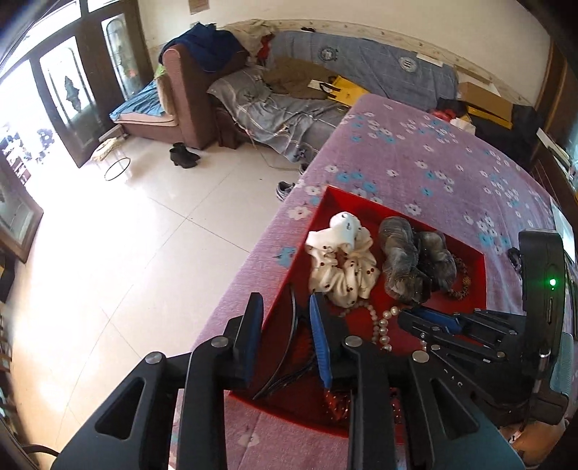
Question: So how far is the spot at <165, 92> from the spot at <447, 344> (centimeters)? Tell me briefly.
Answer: Looks like 183.2 centimetres.

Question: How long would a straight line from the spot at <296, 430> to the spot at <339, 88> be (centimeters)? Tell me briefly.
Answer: Estimated: 157.7 centimetres.

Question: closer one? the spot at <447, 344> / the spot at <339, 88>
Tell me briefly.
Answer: It looks like the spot at <447, 344> is nearer.

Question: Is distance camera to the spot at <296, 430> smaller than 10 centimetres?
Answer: no

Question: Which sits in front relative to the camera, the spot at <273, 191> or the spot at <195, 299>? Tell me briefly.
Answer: The nearer one is the spot at <195, 299>.

